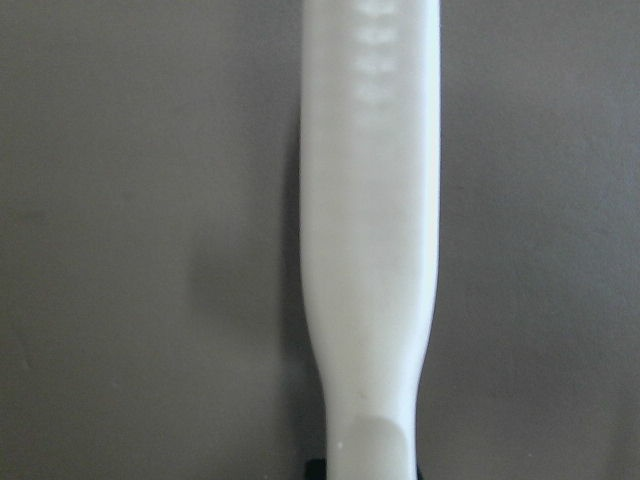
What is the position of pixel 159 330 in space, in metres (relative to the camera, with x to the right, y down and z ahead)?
(-0.078, 0.044, 0.223)

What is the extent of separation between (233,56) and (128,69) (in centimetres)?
5.1

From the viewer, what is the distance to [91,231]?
223 millimetres

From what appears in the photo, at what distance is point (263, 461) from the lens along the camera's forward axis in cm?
22.3

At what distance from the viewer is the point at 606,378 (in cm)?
22.0

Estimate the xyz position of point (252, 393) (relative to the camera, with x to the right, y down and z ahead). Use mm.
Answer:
(-33, 75, 223)

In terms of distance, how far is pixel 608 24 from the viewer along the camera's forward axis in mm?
219

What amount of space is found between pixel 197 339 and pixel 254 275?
4.1cm

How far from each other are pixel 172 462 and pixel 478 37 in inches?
9.89

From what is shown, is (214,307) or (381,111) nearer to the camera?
(381,111)

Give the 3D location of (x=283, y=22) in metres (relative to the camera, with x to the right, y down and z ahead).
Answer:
(-0.018, -0.103, 0.221)

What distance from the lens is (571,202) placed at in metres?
0.220

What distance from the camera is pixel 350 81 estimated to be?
0.514ft

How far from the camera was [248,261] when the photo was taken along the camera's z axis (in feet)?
0.729

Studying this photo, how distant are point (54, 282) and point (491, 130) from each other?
0.729ft

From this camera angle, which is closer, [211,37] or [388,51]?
[388,51]

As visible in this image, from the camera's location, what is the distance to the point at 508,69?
220mm

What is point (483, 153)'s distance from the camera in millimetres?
220

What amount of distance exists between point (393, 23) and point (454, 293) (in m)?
0.124

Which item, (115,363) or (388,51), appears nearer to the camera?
(388,51)

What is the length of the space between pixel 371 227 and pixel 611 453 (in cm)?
17.7
